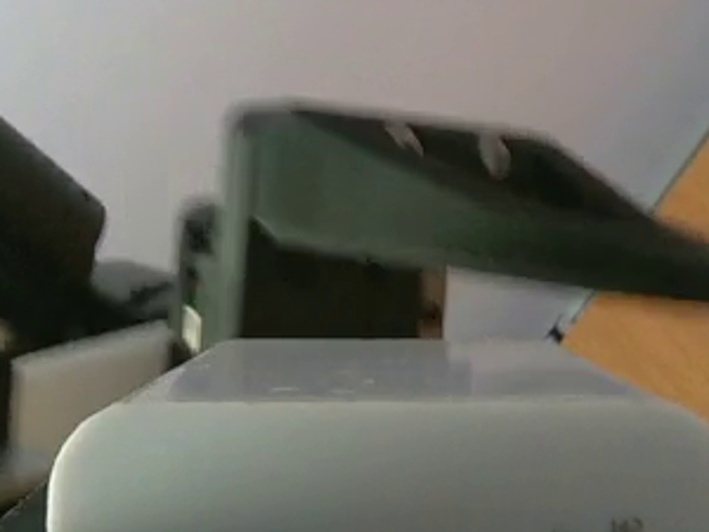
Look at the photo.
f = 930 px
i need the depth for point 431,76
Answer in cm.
Maybe 62.5cm.
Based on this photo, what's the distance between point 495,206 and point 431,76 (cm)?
Straight line: 51.0cm.
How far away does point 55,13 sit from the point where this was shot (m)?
Looks like 0.567m.
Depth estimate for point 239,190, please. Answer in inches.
That's 6.2in.
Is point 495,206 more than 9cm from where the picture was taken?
yes
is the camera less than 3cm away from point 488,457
no
